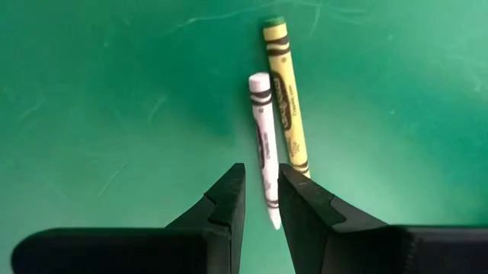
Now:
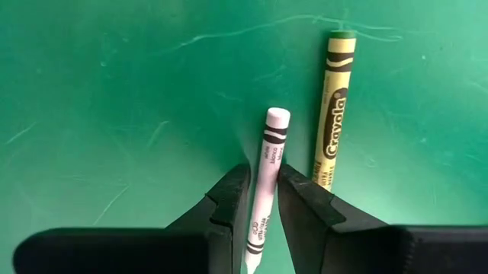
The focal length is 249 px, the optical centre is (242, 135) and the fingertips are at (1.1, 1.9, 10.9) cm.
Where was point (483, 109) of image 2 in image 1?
[443, 84]
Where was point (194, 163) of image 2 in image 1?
[190, 137]
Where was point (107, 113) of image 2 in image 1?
[110, 91]
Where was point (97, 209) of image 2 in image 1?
[100, 184]
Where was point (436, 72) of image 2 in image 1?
[402, 51]
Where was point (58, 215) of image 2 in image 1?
[62, 191]
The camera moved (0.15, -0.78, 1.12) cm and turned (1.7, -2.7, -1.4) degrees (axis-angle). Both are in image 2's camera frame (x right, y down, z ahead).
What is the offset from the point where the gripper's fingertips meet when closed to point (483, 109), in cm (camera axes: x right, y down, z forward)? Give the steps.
In image 1: (443, 84)
Lens distortion: small
With the camera's turn undone = (443, 84) rotated by (-1.7, 2.7, 1.4) degrees = (463, 95)
Disparity in x = 463 − 483 = -20 px
Pixels from centre = 463 − 242 = 221 px
Depth = (focal length × move right − pixels from centre × move ahead) / disparity = (249 × 0.15 − 221 × 1.12) / (-20) = (37.35 − 247.52) / (-20) = -210.17 / (-20) = 10.5 cm
Right of the camera = (x − centre x) × depth / focal length = (483 − 242) × 10.5 / 249 = 10.2 cm
Down from the camera = (y − centre y) × depth / focal length = (109 − 135) × 10.5 / 249 = -1.1 cm
From the fingertips = (right, down, depth) − fingertips = (10.2, -1.1, 10.5) − (1.1, 1.9, 10.9) = (9.1, -3.0, -0.4) cm
If I closed now, would that point be between the fingertips? no
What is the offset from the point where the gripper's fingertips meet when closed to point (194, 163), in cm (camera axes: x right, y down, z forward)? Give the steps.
In image 1: (190, 137)
Lens distortion: small
With the camera's turn undone = (190, 137) rotated by (-1.7, 2.7, 1.4) degrees = (202, 143)
Disparity in y = 143 − 163 = -20 px
Pixels from centre = 143 − 135 = 8 px
Depth = (focal length × move down − pixels from centre × move ahead) / disparity = (249 × (-0.78) − 8 × 1.12) / (-20) = (-194.22 − 8.96) / (-20) = -203.18 / (-20) = 10.2 cm
Right of the camera = (x − centre x) × depth / focal length = (194 − 242) × 10.2 / 249 = -2.0 cm
Down from the camera = (y − centre y) × depth / focal length = (163 − 135) × 10.2 / 249 = 1.1 cm
From the fingertips = (right, down, depth) − fingertips = (-2.0, 1.1, 10.2) − (1.1, 1.9, 10.9) = (-3.1, -0.8, -0.7) cm
If I closed now, would that point be between the fingertips? maybe
